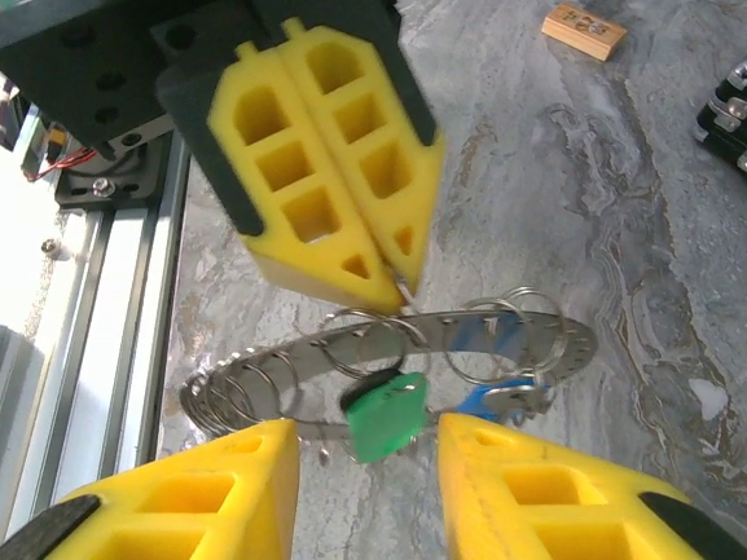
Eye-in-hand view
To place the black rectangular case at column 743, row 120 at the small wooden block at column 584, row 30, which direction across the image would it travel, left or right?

left

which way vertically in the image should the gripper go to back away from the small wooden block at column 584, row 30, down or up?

down

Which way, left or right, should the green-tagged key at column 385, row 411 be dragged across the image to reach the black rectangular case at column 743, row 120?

right

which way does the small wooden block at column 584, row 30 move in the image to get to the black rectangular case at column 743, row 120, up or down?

down

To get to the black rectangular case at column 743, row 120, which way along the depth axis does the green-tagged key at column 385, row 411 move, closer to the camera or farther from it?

farther

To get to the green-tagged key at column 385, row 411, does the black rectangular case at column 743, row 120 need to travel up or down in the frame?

down

